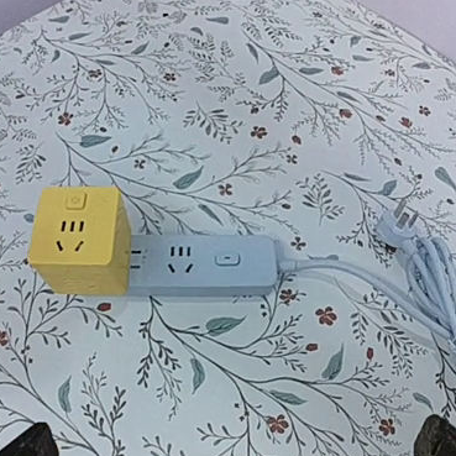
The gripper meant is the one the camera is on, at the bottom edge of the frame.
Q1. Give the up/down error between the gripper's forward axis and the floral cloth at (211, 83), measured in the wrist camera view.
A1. Up by 0.049 m.

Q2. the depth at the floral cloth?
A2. 0.454 m.

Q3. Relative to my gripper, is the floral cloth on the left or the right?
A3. Left.

